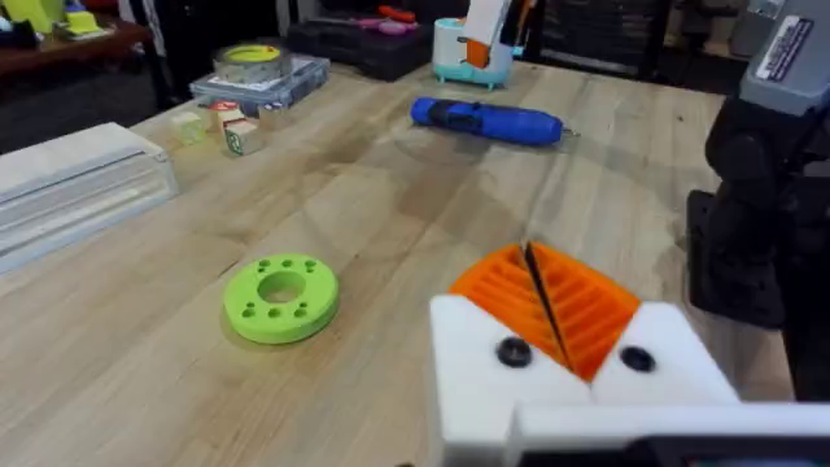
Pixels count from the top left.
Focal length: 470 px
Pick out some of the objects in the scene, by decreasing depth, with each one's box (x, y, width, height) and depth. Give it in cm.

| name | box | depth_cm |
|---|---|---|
| black tool case | [287, 22, 146, 60] | 78.2 |
| clear plastic case | [191, 54, 140, 63] | 73.4 |
| tape roll | [214, 44, 76, 40] | 67.2 |
| wooden toy block | [258, 104, 30, 27] | 63.3 |
| wooden toy block | [206, 100, 33, 32] | 62.2 |
| blue electric screwdriver | [411, 97, 160, 48] | 61.6 |
| wooden toy block | [171, 112, 35, 33] | 59.5 |
| wooden toy block | [224, 121, 42, 35] | 57.5 |
| white rectangular box | [0, 123, 178, 149] | 44.2 |
| green round disc | [223, 254, 115, 90] | 38.7 |

